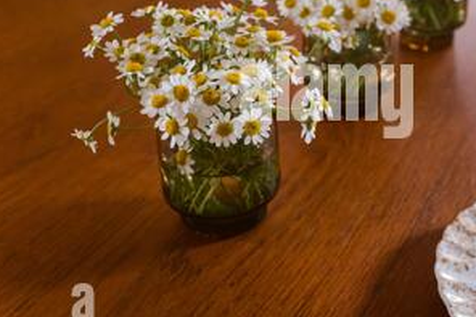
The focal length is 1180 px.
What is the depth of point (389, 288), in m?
0.783
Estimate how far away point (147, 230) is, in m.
0.829
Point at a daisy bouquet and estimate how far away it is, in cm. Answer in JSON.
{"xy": [209, 97], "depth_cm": 72.7}
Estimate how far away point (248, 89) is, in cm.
73.7
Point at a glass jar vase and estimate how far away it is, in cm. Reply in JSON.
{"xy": [221, 184], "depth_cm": 79.6}
